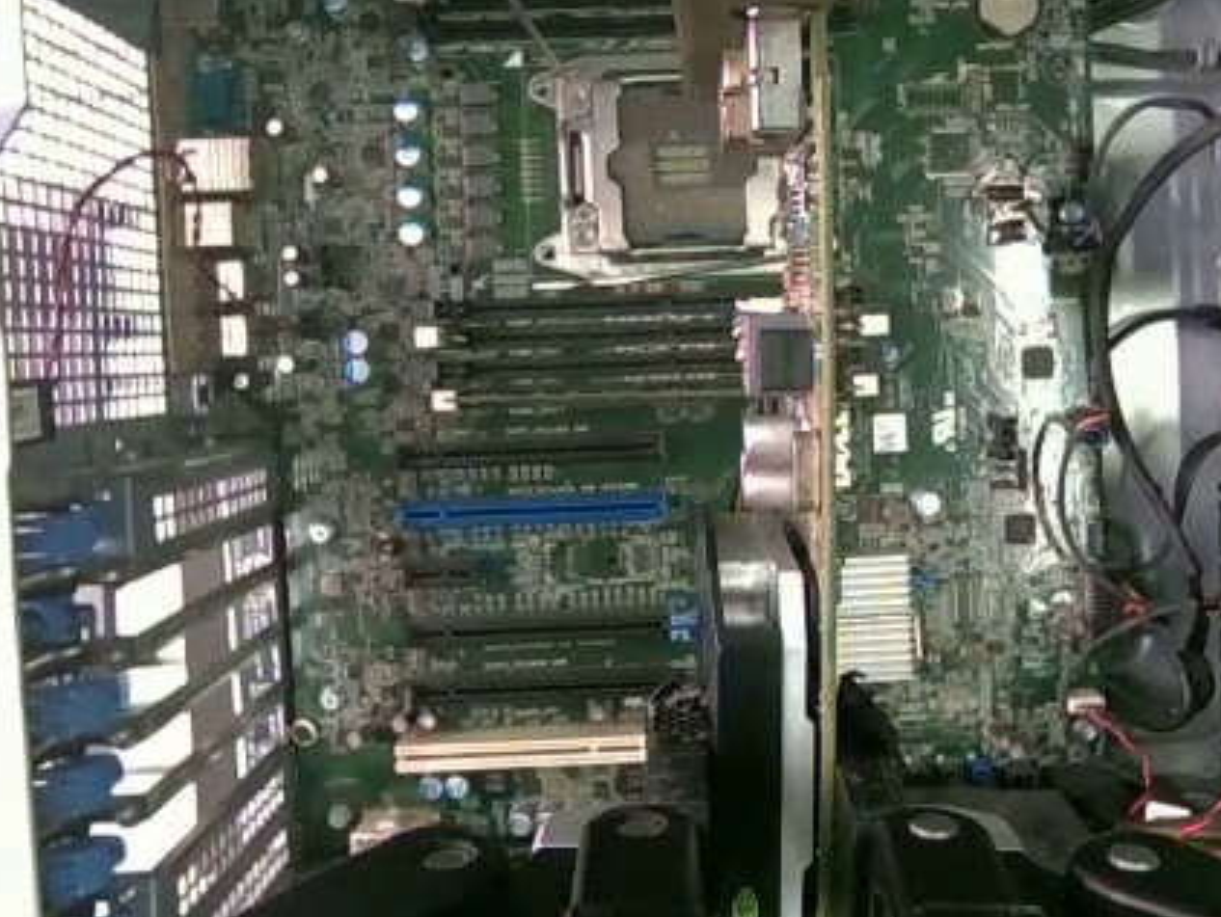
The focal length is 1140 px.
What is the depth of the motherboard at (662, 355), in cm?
39.1
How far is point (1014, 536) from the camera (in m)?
0.397
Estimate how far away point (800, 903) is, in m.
0.130
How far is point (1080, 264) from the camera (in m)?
0.395
